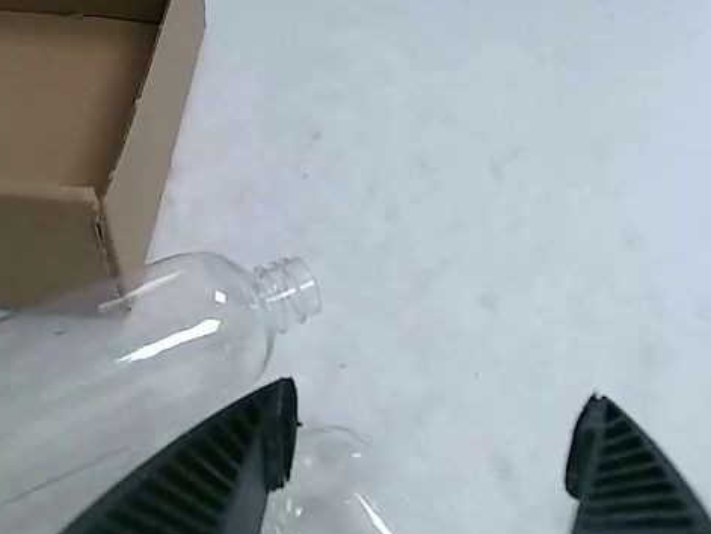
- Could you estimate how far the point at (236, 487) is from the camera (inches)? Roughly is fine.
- About 4 inches.
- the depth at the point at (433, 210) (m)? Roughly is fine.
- Roughly 0.24 metres.
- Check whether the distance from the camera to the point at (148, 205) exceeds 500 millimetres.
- No
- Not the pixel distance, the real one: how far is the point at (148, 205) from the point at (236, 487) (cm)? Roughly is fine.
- Straight line: 13 centimetres.
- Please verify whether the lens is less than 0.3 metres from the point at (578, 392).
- Yes
